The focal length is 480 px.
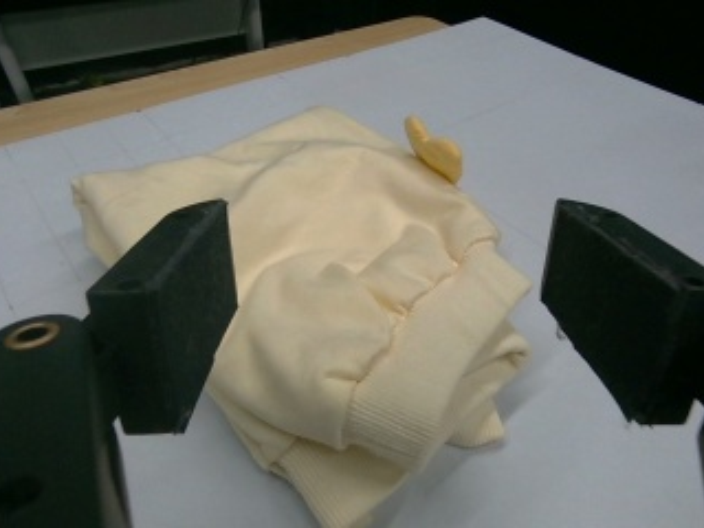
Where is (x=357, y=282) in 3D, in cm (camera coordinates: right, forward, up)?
(0.2, 18.1, -0.7)

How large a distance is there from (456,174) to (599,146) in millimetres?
190

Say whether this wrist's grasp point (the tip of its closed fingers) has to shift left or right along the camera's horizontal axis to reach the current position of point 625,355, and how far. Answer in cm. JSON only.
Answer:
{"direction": "right", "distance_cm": 4.0}

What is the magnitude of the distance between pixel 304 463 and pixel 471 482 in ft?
0.203

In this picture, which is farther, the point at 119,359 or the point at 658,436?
the point at 658,436

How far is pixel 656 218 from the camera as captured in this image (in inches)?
11.52

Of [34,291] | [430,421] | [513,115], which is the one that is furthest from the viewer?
[513,115]

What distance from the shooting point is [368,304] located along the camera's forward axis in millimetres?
173

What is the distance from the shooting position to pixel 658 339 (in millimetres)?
74

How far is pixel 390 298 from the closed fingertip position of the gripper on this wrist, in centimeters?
7.2

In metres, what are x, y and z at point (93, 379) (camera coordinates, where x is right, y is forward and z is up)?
(-0.034, 0.063, -0.015)

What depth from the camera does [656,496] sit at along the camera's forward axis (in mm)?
170

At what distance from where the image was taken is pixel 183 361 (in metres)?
0.079

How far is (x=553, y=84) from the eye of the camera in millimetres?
432

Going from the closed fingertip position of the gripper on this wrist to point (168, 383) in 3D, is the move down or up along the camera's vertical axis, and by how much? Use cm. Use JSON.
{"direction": "down", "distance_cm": 2.3}

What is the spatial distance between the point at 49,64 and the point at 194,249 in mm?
1631

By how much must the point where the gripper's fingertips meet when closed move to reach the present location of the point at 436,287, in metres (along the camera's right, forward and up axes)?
(0.025, 0.078, -0.013)

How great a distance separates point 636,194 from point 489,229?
17.0 cm

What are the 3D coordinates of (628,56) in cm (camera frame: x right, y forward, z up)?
(39.6, 66.8, 29.8)

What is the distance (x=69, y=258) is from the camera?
0.799 feet

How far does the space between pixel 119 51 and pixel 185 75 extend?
1244 millimetres

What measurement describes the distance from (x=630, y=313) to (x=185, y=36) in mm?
1735

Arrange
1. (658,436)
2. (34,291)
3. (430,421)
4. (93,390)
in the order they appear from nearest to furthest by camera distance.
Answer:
(93,390), (430,421), (658,436), (34,291)

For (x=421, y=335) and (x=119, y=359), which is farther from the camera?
(x=421, y=335)

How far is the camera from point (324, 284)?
0.593 feet

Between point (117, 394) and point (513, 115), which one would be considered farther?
point (513, 115)

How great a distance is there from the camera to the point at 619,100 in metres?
0.417
